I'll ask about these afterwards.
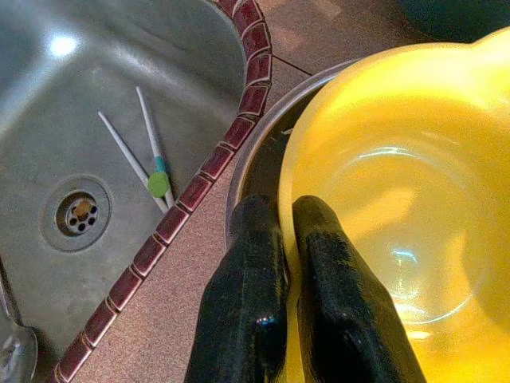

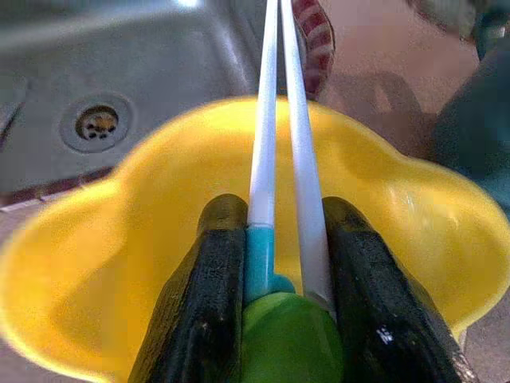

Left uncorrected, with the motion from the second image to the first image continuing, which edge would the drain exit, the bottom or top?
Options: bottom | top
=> bottom
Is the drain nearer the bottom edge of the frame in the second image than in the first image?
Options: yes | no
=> no
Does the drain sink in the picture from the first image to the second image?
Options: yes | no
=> no
